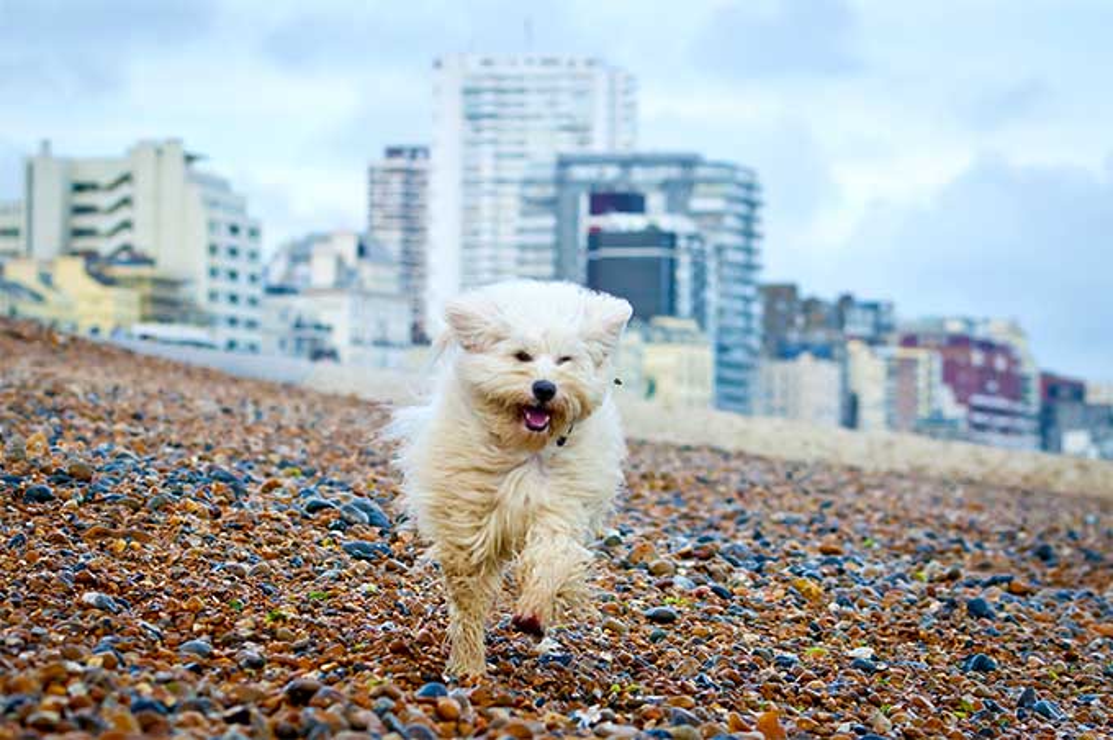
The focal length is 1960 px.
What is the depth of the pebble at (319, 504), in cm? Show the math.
Opposite edges: (303, 510), (334, 504)
Real span ~ 15.8 cm
Apparent span = sqrt((334 - 303)**2 + (510 - 504)**2) = 32 px
Distance from the camera = focal length * real span / apparent span = 1960 * 15.8 / 32 = 967.8 cm
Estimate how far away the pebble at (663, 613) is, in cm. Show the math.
Opposite edges: (643, 614), (678, 614)
Real span ~ 15.0 cm
Apparent span = 678 - 643 = 35 px
Distance from the camera = focal length * real span / apparent span = 1960 * 15.0 / 35 = 840.0 cm
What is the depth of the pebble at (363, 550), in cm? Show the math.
Opposite edges: (342, 549), (390, 552)
Real span ~ 21.9 cm
Apparent span = sqrt((390 - 342)**2 + (552 - 549)**2) = 48 px
Distance from the camera = focal length * real span / apparent span = 1960 * 21.9 / 48 = 894.2 cm
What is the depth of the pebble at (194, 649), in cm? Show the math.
Opposite edges: (181, 644), (211, 652)
Real span ~ 10.2 cm
Apparent span = sqrt((211 - 181)**2 + (652 - 644)**2) = 31 px
Distance from the camera = focal length * real span / apparent span = 1960 * 10.2 / 31 = 644.9 cm
